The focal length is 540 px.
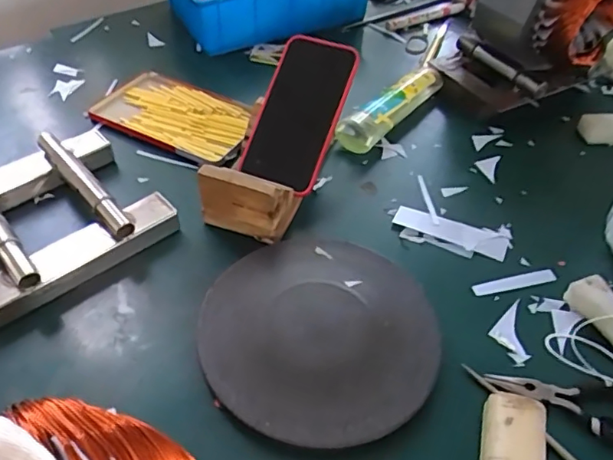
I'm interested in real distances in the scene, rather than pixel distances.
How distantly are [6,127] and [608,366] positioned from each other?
0.679m

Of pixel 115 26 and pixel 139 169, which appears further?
pixel 115 26

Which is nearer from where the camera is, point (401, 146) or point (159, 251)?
point (159, 251)

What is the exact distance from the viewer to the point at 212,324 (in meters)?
0.447

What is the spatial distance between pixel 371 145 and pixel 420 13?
37.4 cm

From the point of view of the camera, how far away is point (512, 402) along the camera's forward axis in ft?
1.291

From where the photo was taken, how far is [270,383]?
0.409 metres

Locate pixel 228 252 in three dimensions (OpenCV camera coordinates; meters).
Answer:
(-0.075, 0.022, 0.523)

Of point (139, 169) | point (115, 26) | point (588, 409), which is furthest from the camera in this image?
point (115, 26)

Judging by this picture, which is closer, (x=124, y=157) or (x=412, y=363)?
(x=412, y=363)

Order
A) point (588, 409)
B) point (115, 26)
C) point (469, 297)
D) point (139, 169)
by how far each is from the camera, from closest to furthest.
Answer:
point (588, 409)
point (469, 297)
point (139, 169)
point (115, 26)

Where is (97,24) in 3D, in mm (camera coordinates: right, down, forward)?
(-313, -308, 800)

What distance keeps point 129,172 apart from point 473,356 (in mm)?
404

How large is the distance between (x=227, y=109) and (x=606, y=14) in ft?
1.496

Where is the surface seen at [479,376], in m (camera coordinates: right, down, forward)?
(0.136, 0.115, 0.436)

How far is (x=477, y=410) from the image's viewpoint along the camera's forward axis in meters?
0.418

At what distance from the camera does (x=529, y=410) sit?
1.268 ft

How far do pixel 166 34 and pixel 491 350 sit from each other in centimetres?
61.7

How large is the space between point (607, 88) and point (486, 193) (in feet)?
0.992

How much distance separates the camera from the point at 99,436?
10.46 inches

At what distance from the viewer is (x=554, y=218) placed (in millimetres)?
568

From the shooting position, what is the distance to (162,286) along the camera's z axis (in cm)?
50.5

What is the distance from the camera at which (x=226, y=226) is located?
0.539m
